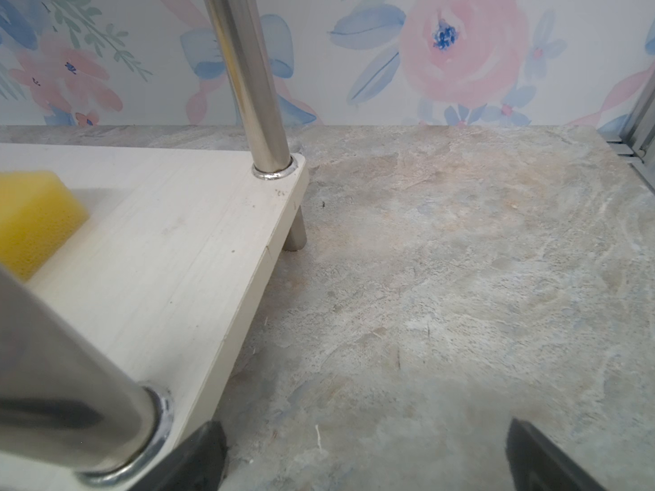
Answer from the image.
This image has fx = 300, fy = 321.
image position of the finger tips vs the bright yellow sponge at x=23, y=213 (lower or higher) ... Lower
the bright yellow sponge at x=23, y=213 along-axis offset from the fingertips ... 8 centimeters
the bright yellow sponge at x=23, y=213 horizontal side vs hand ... Left
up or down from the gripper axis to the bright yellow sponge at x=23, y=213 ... Up
